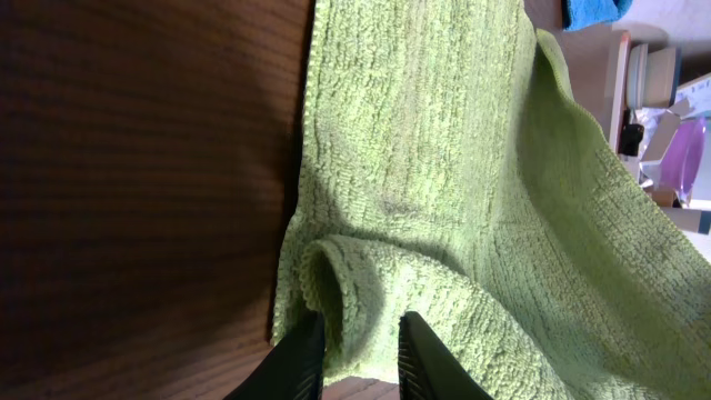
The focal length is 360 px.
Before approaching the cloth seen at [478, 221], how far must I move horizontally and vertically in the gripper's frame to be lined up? 0.073 m right; 0.035 m down.
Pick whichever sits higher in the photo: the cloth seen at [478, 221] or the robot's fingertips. The cloth seen at [478, 221].
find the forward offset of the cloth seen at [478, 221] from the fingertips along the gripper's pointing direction ~0.119 m.
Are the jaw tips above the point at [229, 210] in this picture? No.
